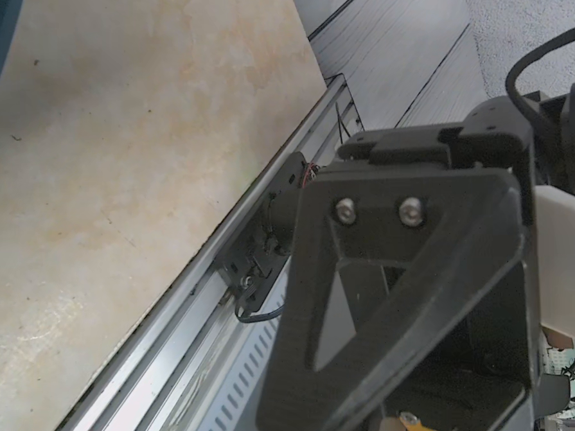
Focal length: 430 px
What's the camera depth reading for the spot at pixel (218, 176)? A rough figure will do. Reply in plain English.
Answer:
Approximately 0.44 meters.
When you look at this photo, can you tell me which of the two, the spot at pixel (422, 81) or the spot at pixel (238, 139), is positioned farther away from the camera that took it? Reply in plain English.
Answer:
Looks like the spot at pixel (422, 81).
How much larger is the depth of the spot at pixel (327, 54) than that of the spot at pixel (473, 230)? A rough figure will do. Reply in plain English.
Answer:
Looks like 0.62 meters.
